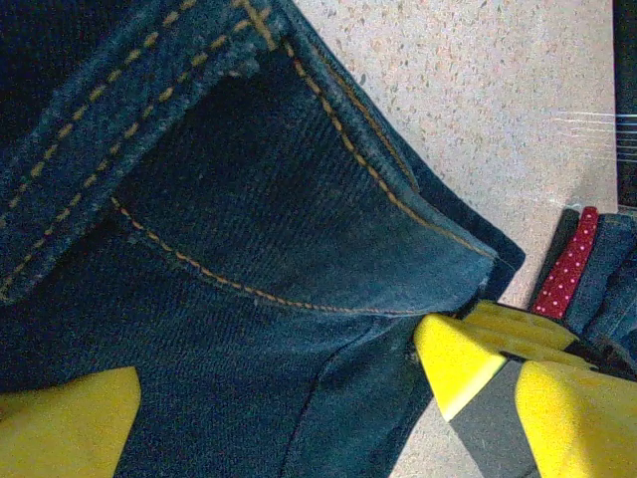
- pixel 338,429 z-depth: 17.0 cm
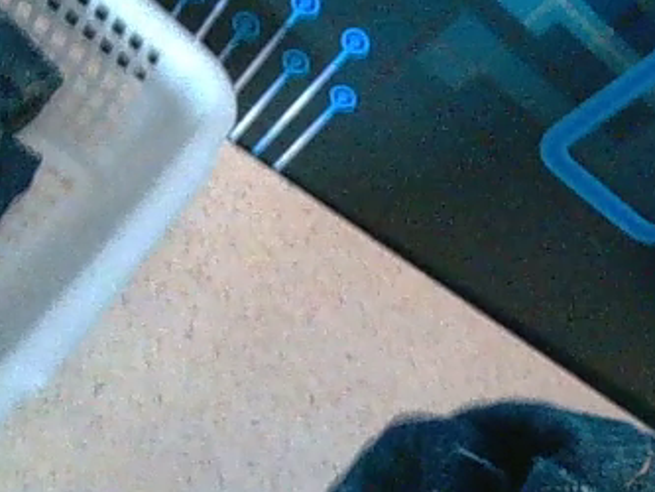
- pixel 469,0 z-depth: 43.3 cm
